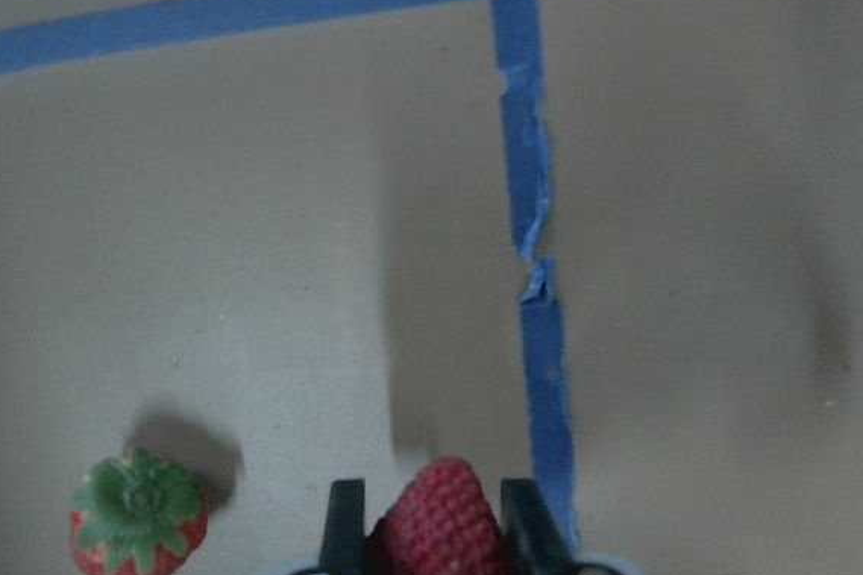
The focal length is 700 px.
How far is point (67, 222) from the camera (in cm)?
17.0
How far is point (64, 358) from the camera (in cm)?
17.6
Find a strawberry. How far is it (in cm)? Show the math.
Pixel: (140, 504)
Opposite edges: (81, 487), (187, 554)
Apparent span = √((187 - 81)² + (554 - 487)²) = 125 px
Physical span ≈ 3.1 cm
Depth = focal length · physical span / apparent span = 700 · 3.1 / 125 = 17.4 cm
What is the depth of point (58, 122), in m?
0.167
